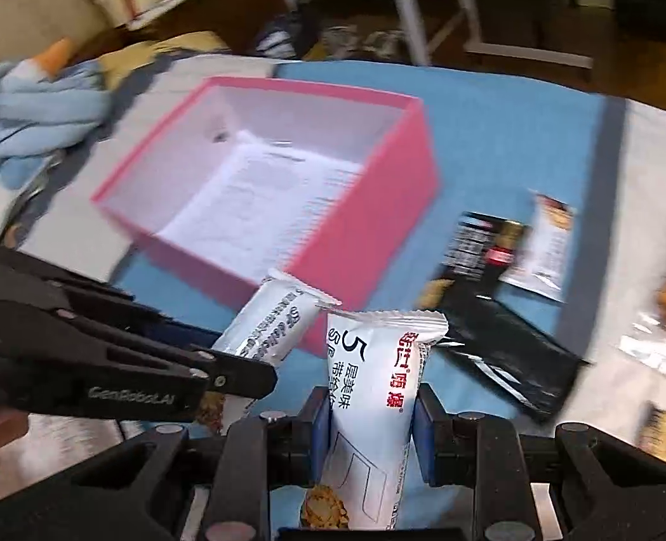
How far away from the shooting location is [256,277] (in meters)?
0.46

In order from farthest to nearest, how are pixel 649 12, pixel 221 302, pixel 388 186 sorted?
pixel 649 12
pixel 221 302
pixel 388 186

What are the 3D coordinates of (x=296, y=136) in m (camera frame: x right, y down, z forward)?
(-0.042, -0.152, 0.525)

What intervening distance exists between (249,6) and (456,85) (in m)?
0.91

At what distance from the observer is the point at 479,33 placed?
1.23 metres

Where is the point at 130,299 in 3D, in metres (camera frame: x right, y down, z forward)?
(-0.103, 0.014, 0.224)

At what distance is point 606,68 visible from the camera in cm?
111.0

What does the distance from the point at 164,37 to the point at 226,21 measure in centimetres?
19.4

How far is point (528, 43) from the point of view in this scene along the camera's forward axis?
122.3 centimetres

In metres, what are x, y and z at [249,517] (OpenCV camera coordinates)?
(-0.013, 0.035, 0.061)

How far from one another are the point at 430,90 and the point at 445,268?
0.28m

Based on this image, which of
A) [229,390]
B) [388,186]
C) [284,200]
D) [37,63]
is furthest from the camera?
[37,63]

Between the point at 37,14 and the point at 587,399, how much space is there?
1395 mm

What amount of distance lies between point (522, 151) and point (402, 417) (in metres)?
0.39

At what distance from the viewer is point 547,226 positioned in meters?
0.35

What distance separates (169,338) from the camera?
0.23 metres

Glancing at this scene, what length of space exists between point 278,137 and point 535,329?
0.37 meters

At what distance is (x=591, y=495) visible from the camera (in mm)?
60

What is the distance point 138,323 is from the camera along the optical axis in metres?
0.21

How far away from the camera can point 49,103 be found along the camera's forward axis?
792mm

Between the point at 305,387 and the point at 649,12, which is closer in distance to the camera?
the point at 305,387

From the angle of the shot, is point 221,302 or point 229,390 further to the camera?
point 221,302

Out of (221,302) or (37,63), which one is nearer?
(221,302)
